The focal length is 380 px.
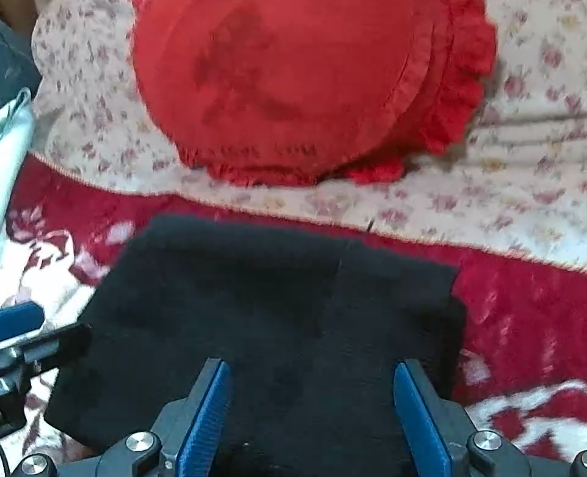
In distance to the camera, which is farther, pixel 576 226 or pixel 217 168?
pixel 217 168

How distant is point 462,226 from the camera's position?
298 millimetres

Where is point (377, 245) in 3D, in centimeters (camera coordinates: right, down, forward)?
(6.1, 0.4, 26.7)

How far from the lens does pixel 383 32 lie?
29.3 centimetres

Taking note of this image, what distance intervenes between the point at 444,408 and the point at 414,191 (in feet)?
1.010

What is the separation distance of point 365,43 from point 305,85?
7.0 cm

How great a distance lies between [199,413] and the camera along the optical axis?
0.291 ft

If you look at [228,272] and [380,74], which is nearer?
[228,272]

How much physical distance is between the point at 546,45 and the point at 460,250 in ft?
0.924

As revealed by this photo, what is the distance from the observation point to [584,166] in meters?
0.318

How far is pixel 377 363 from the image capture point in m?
0.145

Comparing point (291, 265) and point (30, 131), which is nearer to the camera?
point (291, 265)

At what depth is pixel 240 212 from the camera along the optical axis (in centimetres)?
33.6

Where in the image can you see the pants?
(278, 328)

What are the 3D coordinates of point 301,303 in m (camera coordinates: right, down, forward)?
(0.004, 0.030, 0.174)

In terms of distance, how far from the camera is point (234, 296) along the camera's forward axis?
188mm

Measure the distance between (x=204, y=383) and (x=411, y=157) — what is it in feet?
1.195

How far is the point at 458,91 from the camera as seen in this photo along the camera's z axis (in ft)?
1.062
